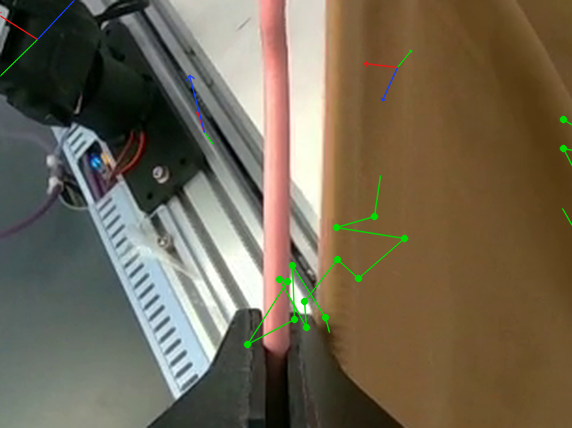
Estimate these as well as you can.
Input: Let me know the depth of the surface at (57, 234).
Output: About 65.5 centimetres.
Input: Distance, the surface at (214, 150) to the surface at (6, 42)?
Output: About 16.9 centimetres.
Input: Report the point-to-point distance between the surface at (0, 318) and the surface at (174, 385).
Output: About 22.4 centimetres.
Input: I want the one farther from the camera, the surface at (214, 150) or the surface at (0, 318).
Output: The surface at (0, 318).
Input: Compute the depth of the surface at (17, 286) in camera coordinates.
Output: About 66.6 centimetres.
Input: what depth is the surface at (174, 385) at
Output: About 53.7 centimetres.
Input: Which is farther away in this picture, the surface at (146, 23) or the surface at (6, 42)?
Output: The surface at (146, 23).
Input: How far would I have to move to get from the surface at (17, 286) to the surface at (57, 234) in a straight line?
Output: About 6.3 centimetres.
